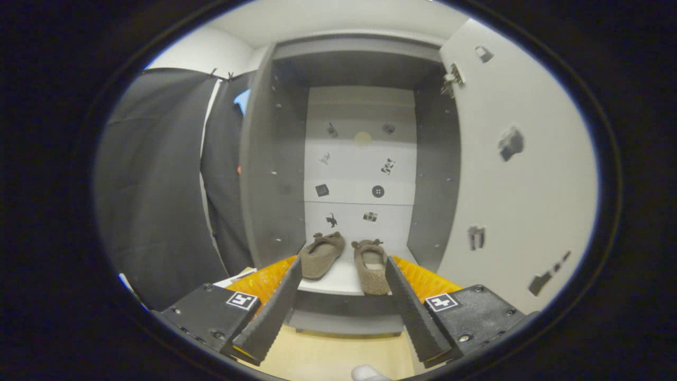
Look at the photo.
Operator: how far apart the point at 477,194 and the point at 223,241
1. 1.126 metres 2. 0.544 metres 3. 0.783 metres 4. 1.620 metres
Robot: 1. 1.126 metres
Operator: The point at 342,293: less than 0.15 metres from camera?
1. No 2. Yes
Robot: 1. No
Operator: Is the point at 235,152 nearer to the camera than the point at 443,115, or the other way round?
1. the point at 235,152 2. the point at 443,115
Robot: 2. the point at 443,115
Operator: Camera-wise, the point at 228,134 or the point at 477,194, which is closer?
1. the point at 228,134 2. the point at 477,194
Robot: 2. the point at 477,194
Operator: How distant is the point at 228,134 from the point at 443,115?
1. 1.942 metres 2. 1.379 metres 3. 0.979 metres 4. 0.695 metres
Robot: 3. 0.979 metres
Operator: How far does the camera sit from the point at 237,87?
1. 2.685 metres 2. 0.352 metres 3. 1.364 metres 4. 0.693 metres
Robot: 4. 0.693 metres
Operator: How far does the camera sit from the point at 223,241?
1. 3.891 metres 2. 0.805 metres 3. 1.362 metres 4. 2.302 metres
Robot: 2. 0.805 metres
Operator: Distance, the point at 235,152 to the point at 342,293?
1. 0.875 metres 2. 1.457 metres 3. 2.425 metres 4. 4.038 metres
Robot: 1. 0.875 metres
